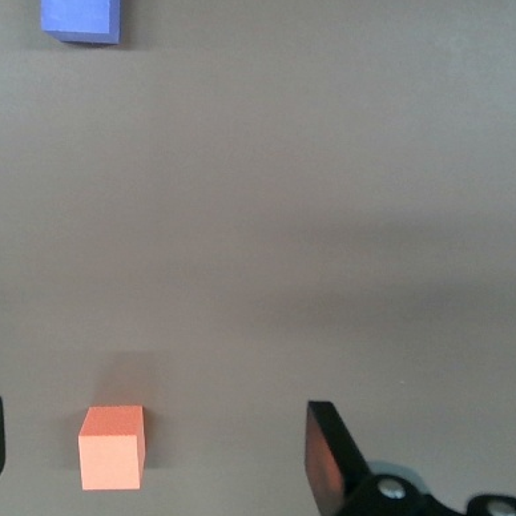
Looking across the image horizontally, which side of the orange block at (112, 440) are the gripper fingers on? Right
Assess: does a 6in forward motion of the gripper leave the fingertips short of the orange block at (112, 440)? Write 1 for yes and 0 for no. 1
